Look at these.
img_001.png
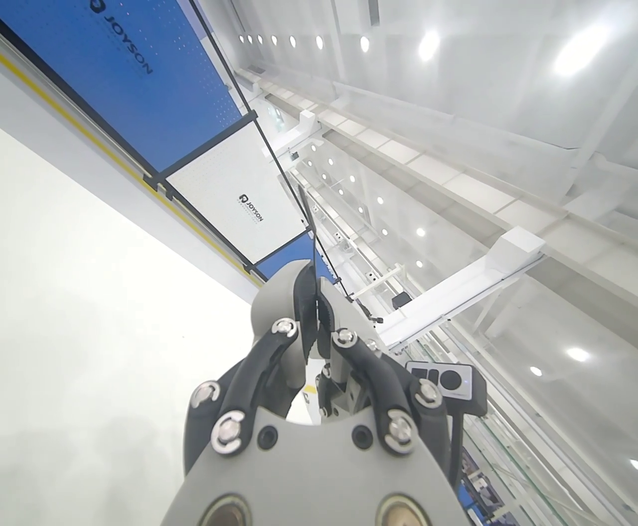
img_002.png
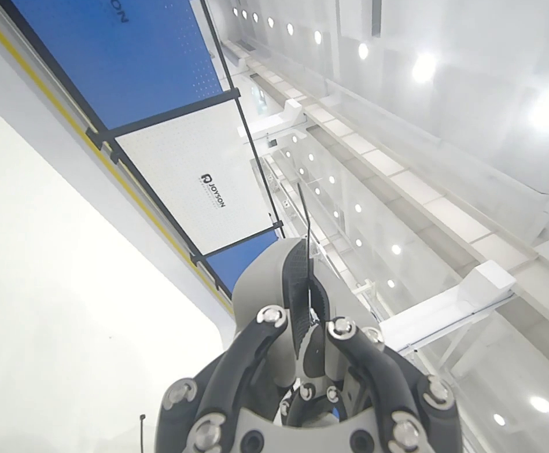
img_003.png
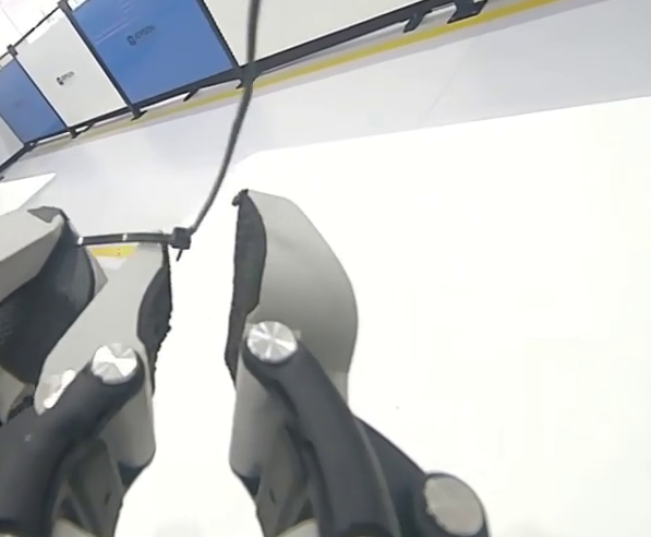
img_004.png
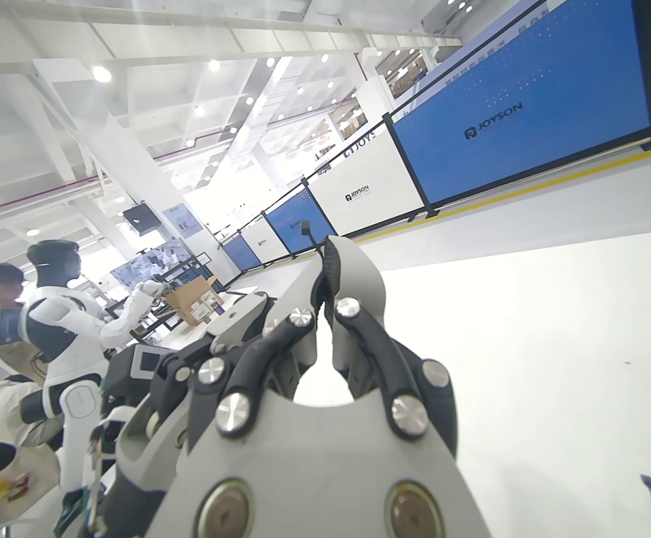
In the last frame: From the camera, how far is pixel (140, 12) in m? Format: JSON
{"answer_m": 3.1}

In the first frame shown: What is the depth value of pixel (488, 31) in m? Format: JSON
{"answer_m": 2.2}

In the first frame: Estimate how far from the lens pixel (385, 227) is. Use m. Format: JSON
{"answer_m": 5.7}

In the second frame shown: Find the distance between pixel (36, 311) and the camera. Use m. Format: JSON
{"answer_m": 0.3}

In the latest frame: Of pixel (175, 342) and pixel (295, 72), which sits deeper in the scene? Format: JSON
{"answer": "pixel (295, 72)"}

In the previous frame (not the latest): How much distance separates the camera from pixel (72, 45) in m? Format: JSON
{"answer_m": 3.3}

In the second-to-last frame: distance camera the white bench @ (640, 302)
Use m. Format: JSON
{"answer_m": 0.3}

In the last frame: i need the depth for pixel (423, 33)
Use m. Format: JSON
{"answer_m": 5.5}

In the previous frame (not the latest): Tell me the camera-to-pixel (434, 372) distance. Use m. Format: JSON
{"answer_m": 0.3}

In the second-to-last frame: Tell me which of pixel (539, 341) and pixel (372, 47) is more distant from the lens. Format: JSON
{"answer": "pixel (372, 47)"}

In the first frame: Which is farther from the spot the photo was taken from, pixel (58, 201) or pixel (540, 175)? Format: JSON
{"answer": "pixel (540, 175)"}

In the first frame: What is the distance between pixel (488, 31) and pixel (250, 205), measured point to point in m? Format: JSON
{"answer_m": 3.1}

